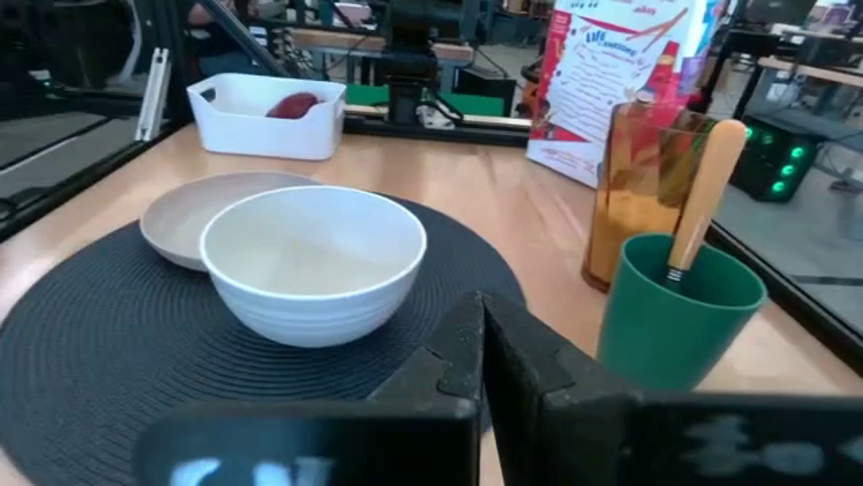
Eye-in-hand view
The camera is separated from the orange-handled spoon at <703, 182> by 27.4 cm.
